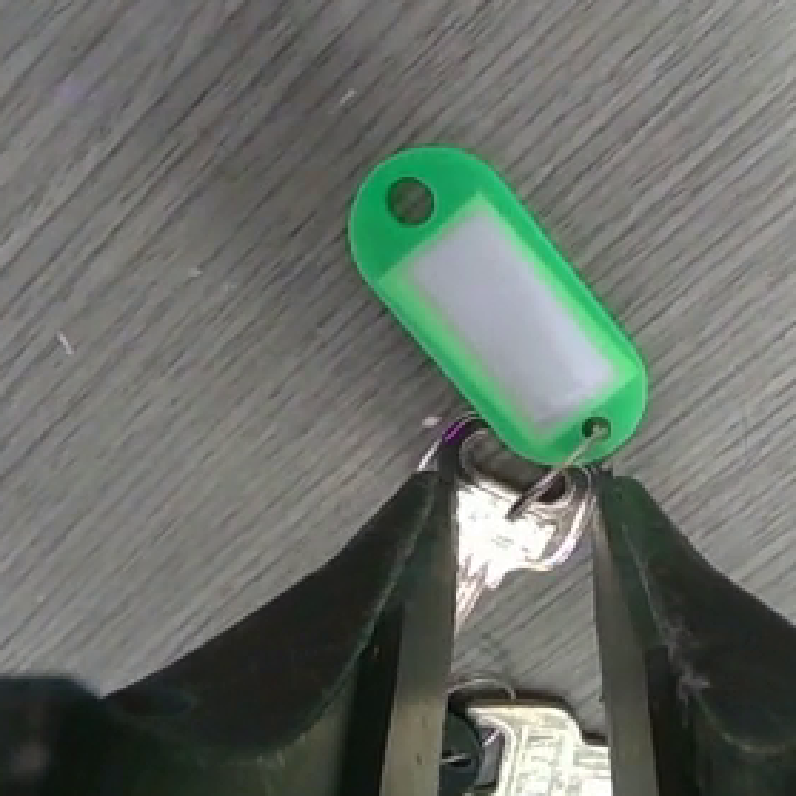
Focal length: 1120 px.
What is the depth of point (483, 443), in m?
0.158
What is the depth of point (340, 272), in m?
0.149
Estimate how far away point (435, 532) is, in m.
0.122
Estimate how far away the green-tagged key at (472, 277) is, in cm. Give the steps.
Physical size ≈ 4.9 cm
Edges: (381, 163), (612, 453)
Size in the image = √((612 - 381)² + (453 - 163)²) = 371 px
Depth = focal length · physical size / size in the image = 1120 · 4.9 / 371 = 14.8 cm
